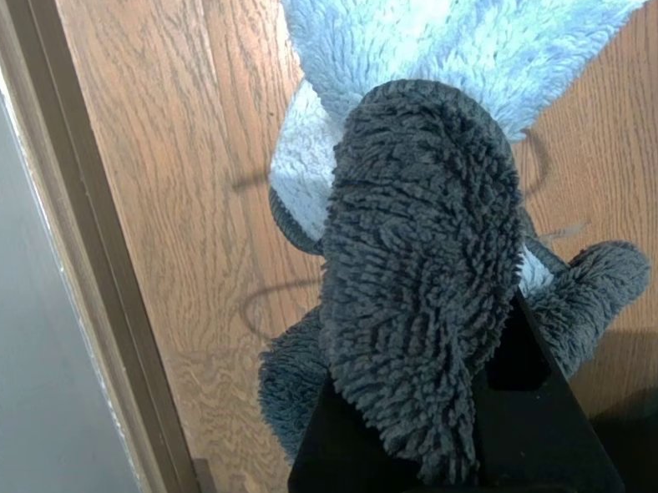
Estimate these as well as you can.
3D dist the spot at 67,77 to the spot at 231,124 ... 14.0 centimeters
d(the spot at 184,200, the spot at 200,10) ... 17.0 centimeters
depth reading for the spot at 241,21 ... 46.5 centimeters
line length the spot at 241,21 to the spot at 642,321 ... 47.7 centimeters
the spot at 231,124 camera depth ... 50.0 centimeters
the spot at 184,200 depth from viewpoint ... 53.3 centimeters
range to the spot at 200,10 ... 46.5 centimeters
